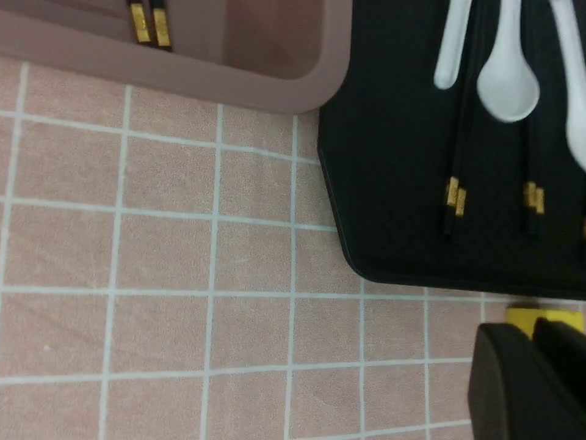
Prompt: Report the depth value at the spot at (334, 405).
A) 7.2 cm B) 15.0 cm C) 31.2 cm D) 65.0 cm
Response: C

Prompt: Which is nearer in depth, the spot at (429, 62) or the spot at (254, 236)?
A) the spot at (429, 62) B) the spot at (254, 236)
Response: B

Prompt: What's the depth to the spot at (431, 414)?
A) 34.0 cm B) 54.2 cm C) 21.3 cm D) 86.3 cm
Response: A

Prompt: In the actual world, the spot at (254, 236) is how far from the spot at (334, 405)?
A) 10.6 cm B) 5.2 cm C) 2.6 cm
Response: A

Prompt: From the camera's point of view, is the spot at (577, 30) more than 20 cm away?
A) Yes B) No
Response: A

